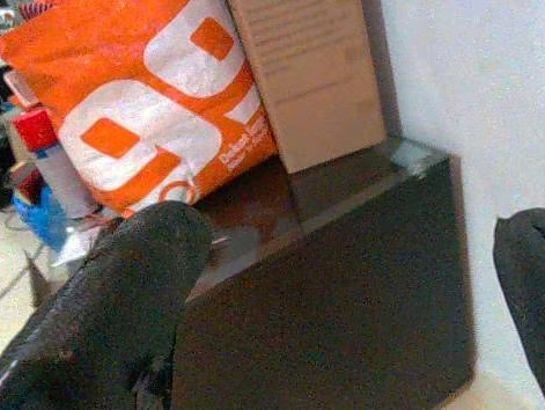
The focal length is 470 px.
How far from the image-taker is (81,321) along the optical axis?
0.065 metres

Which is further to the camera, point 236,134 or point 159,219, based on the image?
point 236,134

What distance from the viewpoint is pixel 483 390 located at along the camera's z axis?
2.861ft

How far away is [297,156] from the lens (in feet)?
2.295

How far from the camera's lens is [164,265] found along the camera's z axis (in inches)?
3.25

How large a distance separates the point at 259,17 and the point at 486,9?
0.271m

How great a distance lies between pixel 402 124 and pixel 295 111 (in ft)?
0.578

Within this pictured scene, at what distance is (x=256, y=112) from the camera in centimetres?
70.3

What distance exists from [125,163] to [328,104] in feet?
0.949

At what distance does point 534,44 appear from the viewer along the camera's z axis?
1.503ft

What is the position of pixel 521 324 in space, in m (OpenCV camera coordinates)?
(0.047, 0.023, 0.086)

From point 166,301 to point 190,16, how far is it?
1.937 ft

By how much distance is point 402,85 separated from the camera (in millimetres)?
674

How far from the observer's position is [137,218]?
89 mm

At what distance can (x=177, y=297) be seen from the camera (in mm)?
87

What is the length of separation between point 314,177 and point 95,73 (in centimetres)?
31.8

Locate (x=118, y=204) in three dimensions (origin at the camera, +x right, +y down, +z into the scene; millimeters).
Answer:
(-216, -1, 682)

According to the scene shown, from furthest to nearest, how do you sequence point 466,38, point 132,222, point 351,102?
point 351,102 → point 466,38 → point 132,222

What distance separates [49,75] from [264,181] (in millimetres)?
314

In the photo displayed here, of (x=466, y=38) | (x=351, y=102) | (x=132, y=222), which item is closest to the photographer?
(x=132, y=222)

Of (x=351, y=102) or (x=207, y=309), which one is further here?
(x=351, y=102)

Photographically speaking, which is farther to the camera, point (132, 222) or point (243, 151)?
point (243, 151)

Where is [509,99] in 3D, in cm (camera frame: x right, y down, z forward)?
(27.2, -12.2, 51.9)
